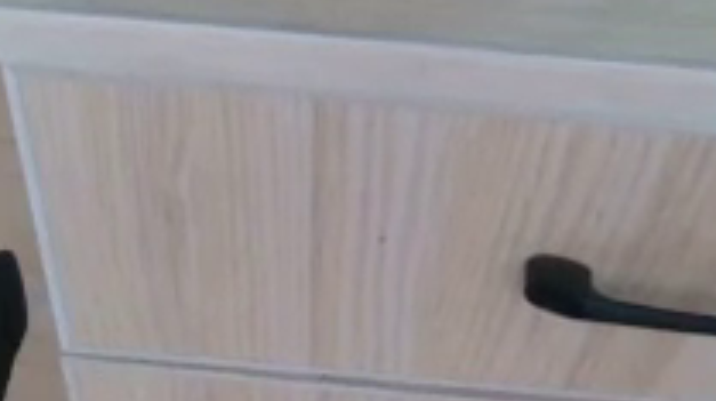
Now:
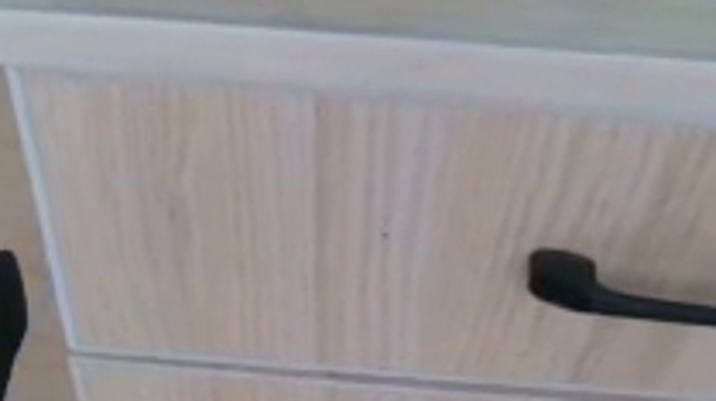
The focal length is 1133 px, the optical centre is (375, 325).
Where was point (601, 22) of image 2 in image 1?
[600, 29]
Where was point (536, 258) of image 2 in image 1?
[532, 264]
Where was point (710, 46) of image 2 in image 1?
[710, 54]
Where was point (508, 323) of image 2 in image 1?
[503, 329]
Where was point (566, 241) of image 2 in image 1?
[563, 248]
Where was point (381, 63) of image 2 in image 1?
[380, 67]
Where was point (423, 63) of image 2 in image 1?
[421, 68]
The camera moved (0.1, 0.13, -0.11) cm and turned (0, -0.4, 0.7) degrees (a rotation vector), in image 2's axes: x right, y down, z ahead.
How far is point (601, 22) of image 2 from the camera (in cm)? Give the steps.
Match in image 1: (600, 29)
Lens distortion: small
Corrected for the turn = (600, 29) rotated by (0, 0.4, -0.7) degrees = (605, 26)
Shift in x = 605 - 601 = 4 px, too small to triangulate
Estimated depth ≈ 29.9 cm
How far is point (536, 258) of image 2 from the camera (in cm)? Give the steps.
Match in image 1: (532, 264)
Lens distortion: small
Corrected for the turn = (532, 264) rotated by (0, 0.4, -0.7) degrees = (539, 262)
Shift in y = 262 - 258 = 4 px, too small to triangulate
Estimated depth ≈ 35.3 cm
